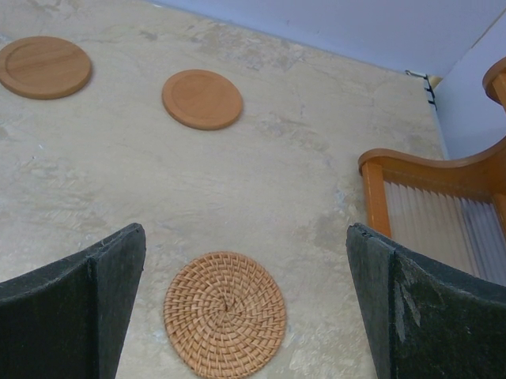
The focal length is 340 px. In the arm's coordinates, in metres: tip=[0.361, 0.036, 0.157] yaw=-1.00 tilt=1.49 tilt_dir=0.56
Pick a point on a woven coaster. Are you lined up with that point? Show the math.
Woven coaster: at (225, 312)
Going straight down, the gripper lands at: (207, 316)
Offset right in the picture ≈ 0.014 m
Offset up in the picture ≈ 0.004 m
Picture right, in the arm's axes = (cos(yaw), sin(yaw)) = (cos(-1.00), sin(-1.00)) = (0.540, -0.841)
Picture up, in the arm's axes = (-sin(yaw), cos(yaw)) = (0.841, 0.540)
Move = offset right × picture right + offset up × picture up = 0.014 × (0.540, -0.841) + 0.004 × (0.841, 0.540) = (0.011, -0.010) m
Goal = tip + move = (0.361, 0.036) + (0.011, -0.010) = (0.372, 0.026) m
Length of the move = √(0.011² + (-0.010)²) = 0.015 m
Lined up (within 0.02 m)? 0.015 < 0.02, so yes
